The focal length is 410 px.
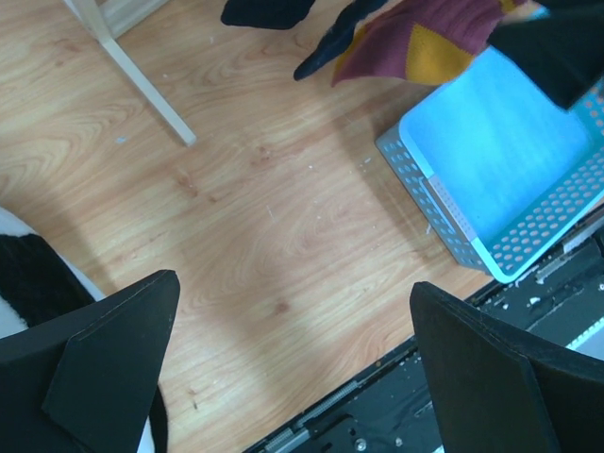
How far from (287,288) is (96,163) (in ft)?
0.787

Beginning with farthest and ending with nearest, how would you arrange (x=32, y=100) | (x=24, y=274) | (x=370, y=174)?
(x=370, y=174)
(x=32, y=100)
(x=24, y=274)

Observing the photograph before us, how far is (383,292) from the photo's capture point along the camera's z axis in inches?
19.15

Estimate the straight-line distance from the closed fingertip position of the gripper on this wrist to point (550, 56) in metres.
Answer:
0.258

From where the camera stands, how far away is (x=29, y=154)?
396 mm

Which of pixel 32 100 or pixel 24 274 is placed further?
pixel 32 100

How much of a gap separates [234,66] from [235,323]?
0.924ft

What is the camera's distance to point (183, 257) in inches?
16.96

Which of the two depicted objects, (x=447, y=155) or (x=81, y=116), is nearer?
(x=81, y=116)

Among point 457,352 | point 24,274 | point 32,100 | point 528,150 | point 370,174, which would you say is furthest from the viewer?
point 528,150

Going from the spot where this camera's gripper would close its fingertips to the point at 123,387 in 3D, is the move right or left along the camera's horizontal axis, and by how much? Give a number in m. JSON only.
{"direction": "left", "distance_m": 0.042}

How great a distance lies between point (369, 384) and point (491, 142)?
33.9cm

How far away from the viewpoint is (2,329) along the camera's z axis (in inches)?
8.76

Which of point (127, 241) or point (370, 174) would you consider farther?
point (370, 174)

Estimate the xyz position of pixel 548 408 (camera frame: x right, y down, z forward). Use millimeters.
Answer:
(41, 30, 68)

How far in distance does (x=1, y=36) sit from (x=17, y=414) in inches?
18.30

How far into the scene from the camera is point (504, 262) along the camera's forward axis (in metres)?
0.459

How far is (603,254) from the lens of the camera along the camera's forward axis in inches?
22.26

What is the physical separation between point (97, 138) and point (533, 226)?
49.7cm

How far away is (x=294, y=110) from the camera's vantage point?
46.3 cm

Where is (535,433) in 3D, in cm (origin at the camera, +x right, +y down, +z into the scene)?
(4.1, 3.6, 7.1)

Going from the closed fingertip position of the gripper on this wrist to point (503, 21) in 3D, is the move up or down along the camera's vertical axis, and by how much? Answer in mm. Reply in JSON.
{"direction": "up", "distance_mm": 183}

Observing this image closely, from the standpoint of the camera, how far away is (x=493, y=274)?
1.397 ft

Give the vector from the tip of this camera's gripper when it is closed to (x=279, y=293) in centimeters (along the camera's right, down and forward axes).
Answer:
(-2.1, 5.4, 30.6)

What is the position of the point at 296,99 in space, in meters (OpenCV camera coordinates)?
(-0.006, -0.144, 0.464)

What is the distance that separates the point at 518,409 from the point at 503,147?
0.519 metres

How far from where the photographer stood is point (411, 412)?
48.9cm
